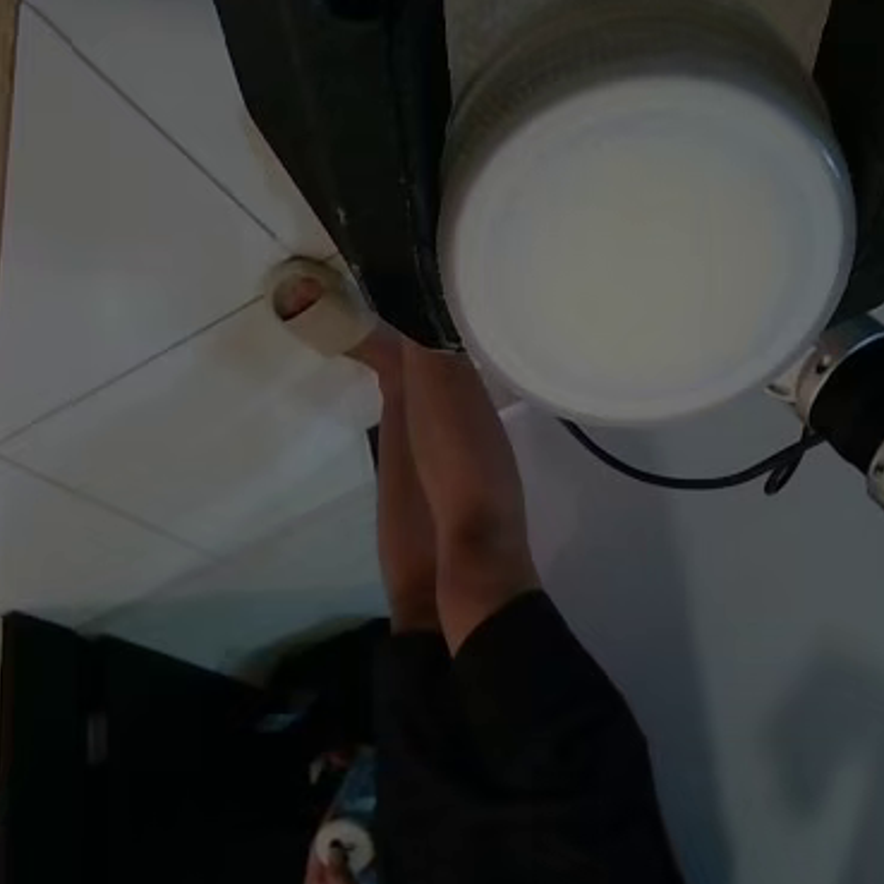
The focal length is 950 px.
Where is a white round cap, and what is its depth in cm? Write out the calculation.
Pixel: (645, 245)
Edge pixels: (448, 296), (848, 196)
Size in the image = √((848 − 448)² + (296 − 196)²) = 412 px
True size ≈ 3.4 cm
Distance = focal length × true size ÷ size in the image = 950 × 3.4 ÷ 412 = 7.8 cm
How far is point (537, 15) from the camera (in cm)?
8.1
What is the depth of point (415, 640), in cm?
97.2
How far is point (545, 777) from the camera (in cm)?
87.9
